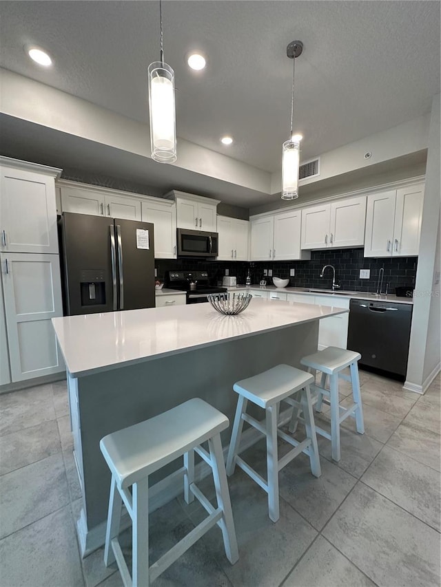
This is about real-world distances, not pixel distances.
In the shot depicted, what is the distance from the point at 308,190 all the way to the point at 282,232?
749 millimetres

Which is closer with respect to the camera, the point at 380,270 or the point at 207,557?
the point at 207,557

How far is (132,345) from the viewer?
0.98 meters

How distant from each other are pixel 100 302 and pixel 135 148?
1696 mm

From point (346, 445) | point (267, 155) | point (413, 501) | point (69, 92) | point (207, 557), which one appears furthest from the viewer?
point (267, 155)

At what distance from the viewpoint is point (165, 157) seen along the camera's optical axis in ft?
4.06

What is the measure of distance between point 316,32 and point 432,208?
1.71m

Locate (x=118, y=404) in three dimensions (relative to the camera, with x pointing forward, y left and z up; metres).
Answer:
(1.10, 0.47, -0.52)

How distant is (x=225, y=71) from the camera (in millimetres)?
1851

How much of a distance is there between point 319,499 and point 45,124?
3.35 m

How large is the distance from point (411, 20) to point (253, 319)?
209 cm

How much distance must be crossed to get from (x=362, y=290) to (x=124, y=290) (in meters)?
3.21

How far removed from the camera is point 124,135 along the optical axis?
7.86 feet

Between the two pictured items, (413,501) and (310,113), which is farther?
(310,113)

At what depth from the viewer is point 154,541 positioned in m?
1.09

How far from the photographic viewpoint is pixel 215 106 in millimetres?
2240

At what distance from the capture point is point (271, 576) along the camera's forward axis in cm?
97

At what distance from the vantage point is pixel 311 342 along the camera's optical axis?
2.06m

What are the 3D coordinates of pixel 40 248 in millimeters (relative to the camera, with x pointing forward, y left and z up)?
(2383, 1804, 457)

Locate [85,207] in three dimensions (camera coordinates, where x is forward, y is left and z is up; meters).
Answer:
(2.81, 1.61, 1.02)

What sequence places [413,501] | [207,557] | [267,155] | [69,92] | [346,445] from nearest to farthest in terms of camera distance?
1. [207,557]
2. [413,501]
3. [346,445]
4. [69,92]
5. [267,155]

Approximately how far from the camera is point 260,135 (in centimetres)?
270

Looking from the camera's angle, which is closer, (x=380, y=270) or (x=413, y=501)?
(x=413, y=501)
